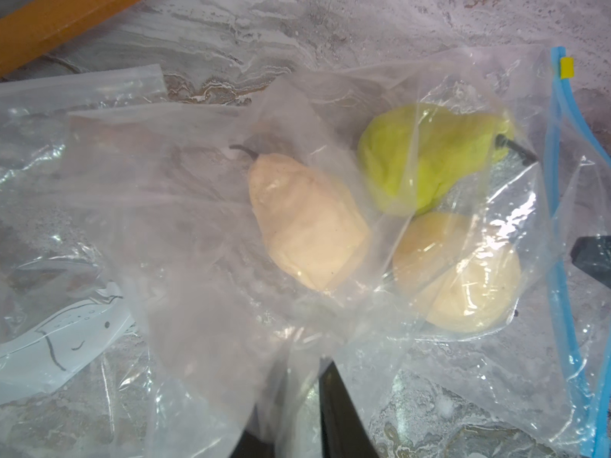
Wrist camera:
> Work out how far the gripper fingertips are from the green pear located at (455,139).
145 mm
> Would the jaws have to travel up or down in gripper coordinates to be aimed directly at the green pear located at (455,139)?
up
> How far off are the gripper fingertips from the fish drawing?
237 mm
